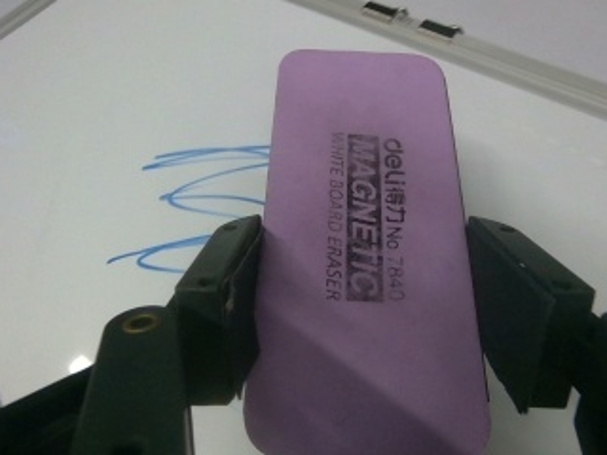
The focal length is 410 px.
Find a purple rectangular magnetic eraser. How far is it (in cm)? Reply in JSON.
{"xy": [365, 383], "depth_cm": 7.7}
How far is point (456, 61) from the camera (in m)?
0.19
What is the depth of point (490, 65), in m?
0.19
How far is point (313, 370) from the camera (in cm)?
7.9
